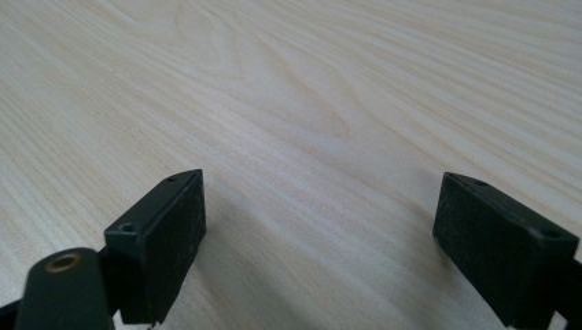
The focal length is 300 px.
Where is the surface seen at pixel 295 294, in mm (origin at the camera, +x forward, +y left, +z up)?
(94, -2, -41)

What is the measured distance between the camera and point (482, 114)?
0.13m

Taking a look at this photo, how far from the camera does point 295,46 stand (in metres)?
0.15

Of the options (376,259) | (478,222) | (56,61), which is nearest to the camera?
(478,222)

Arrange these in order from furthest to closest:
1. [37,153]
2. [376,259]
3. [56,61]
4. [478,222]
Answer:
1. [56,61]
2. [37,153]
3. [376,259]
4. [478,222]

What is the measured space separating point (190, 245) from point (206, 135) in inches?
2.21

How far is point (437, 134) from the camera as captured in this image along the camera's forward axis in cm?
12.3

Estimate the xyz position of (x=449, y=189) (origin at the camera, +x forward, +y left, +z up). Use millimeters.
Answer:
(81, -44, -7)

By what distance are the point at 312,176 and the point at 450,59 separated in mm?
94

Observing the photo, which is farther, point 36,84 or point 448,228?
point 36,84

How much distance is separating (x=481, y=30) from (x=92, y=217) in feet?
0.65

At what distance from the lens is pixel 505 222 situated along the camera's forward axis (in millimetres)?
65

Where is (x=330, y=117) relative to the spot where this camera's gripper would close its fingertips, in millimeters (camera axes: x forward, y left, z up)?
(15, -8, 27)

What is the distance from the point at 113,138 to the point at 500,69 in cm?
17.8

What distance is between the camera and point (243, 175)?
0.375ft

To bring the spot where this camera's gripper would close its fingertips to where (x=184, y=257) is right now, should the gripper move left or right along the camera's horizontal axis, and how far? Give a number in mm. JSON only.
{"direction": "left", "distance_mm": 36}

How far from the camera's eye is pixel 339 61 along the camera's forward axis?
144 millimetres

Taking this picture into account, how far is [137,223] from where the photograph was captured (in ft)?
0.20

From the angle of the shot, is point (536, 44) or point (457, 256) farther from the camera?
point (536, 44)

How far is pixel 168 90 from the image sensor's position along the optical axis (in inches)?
5.32

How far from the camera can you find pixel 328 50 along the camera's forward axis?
147 mm

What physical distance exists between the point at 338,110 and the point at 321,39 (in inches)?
1.83

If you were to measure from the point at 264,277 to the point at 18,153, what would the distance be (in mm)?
111

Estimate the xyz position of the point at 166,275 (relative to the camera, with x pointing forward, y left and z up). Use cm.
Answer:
(6.8, 2.8, -2.5)

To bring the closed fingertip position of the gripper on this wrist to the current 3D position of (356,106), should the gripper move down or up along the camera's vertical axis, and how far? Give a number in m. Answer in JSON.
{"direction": "up", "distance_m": 0.032}

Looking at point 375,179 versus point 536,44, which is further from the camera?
point 536,44

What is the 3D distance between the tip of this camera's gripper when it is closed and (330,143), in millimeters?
19
